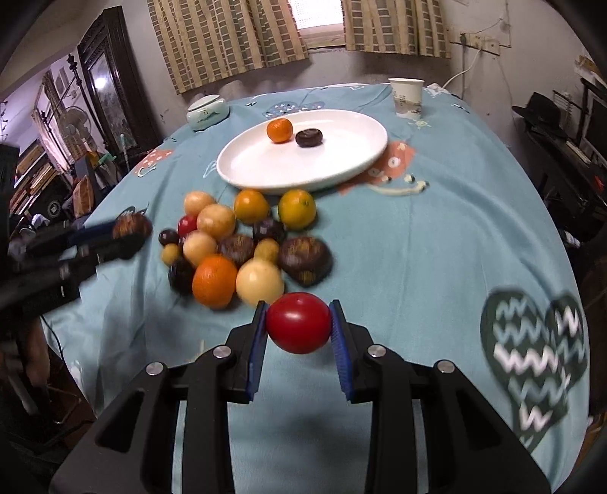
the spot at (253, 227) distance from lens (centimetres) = 23.5
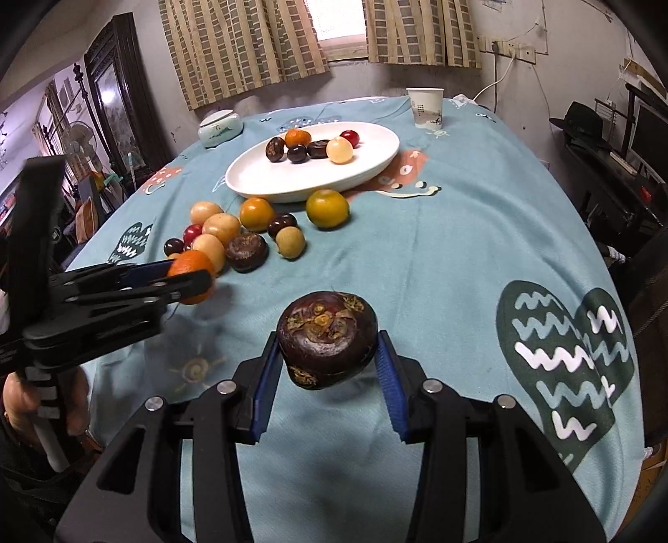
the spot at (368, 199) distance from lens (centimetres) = 26.5
